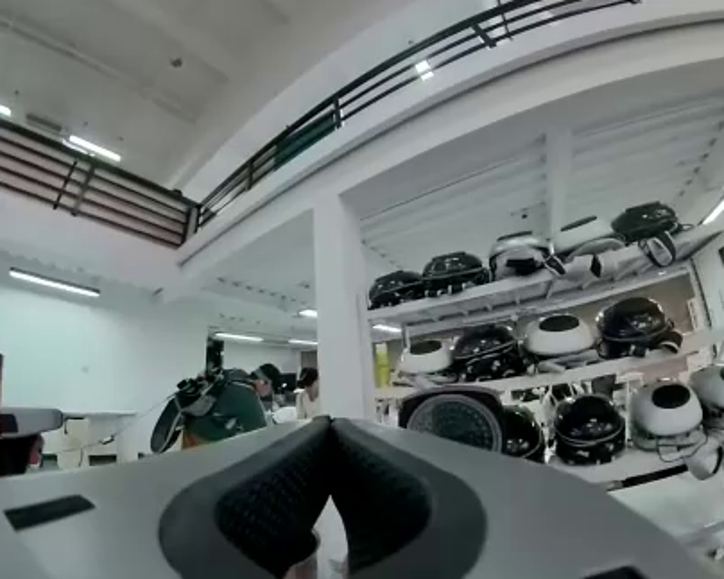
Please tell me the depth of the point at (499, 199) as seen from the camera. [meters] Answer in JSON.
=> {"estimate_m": 2.35}
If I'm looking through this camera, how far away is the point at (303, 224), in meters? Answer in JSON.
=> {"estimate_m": 2.01}
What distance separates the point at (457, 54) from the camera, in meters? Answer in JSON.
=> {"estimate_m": 1.67}
